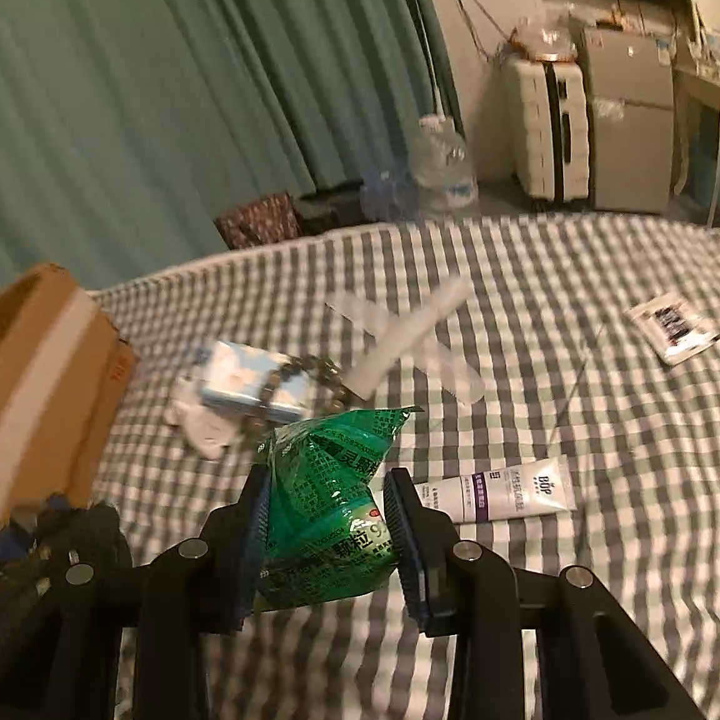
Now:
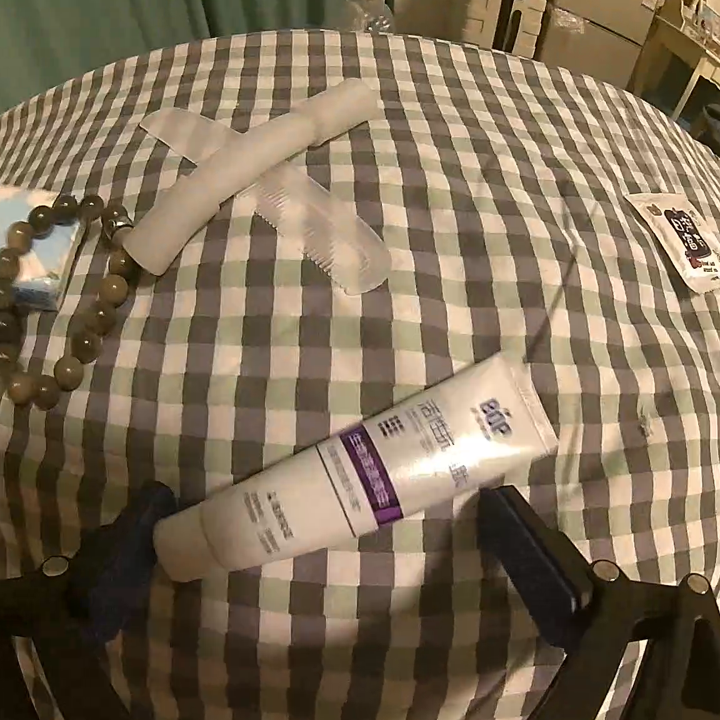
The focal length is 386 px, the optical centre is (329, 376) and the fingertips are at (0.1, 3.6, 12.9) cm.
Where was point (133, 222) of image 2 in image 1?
[342, 370]
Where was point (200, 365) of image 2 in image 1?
[394, 443]
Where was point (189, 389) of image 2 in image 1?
[390, 455]
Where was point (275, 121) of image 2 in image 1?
[417, 311]
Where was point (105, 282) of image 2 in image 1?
[330, 403]
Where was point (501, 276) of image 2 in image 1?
[542, 385]
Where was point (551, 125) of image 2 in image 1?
[576, 274]
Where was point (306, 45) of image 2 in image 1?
[420, 242]
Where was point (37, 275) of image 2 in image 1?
[287, 402]
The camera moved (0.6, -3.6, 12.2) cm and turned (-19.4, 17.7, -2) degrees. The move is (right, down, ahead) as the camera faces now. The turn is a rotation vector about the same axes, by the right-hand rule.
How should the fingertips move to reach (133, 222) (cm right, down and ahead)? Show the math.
In image 1: (342, 370)
Lens distortion: too large to triangulate
Estimated depth ≈ 13.5 cm
Right of the camera ≈ -8.1 cm
Down from the camera ≈ -6.4 cm
Offset = (right, down, depth) − fingertips = (-8.1, -6.4, 13.5) − (0.1, 3.6, 12.9) = (-8.2, -10.0, 0.6) cm
Would closing now pinch that exact spot? no
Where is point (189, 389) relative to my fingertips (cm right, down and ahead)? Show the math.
In image 1: (390, 455)
Lens distortion: too large to triangulate
Estimated depth ≈ 11.1 cm
Right of the camera ≈ -4.2 cm
Down from the camera ≈ 0.4 cm
Offset = (right, down, depth) − fingertips = (-4.2, 0.4, 11.1) − (0.1, 3.6, 12.9) = (-4.3, -3.2, -1.8) cm
Would closing now pinch that exact spot? no
